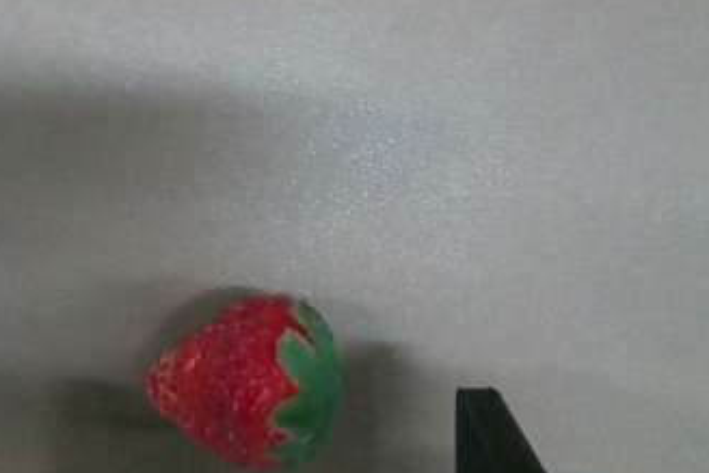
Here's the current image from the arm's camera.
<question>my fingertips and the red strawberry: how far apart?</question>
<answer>Looks like 18 mm.</answer>
